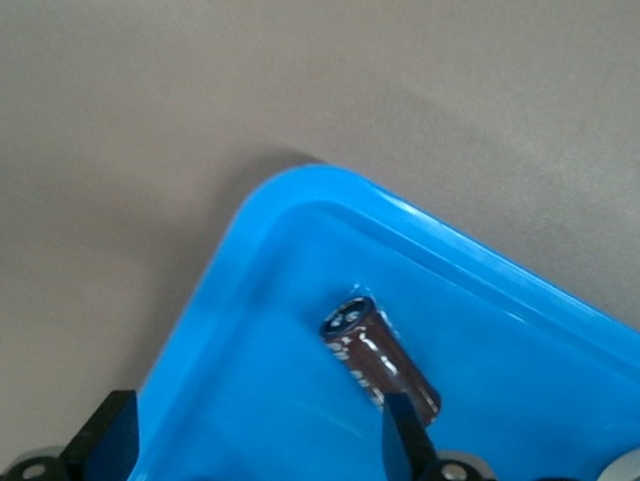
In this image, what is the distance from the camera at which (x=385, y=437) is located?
0.150 meters

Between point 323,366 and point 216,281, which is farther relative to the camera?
point 323,366

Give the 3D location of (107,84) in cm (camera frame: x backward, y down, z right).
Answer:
(-22.1, -6.8, -9.3)

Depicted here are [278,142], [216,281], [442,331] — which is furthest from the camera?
[442,331]

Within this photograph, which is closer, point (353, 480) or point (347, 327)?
point (347, 327)

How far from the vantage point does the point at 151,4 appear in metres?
0.214

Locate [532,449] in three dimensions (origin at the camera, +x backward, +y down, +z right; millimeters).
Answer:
(-276, 107, 109)

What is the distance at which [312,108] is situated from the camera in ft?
0.749

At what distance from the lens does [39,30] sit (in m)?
0.214

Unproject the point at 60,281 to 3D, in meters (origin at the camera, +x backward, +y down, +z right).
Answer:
(-0.243, 0.020, -0.124)

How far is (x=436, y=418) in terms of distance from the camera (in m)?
0.269

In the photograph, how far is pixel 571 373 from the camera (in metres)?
0.267

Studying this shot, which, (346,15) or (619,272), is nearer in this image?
(346,15)

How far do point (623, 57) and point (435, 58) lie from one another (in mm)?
81

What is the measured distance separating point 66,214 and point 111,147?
3.8cm

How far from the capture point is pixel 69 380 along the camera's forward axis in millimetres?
257

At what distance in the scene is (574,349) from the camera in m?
0.264

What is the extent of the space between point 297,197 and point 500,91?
10.3cm

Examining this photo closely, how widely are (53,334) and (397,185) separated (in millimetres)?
181

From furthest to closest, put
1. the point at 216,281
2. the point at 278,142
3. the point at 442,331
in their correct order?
the point at 442,331 > the point at 278,142 > the point at 216,281

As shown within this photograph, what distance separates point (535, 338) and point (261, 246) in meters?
0.146

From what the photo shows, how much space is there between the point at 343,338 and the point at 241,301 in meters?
0.051

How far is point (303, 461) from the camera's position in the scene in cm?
27.1
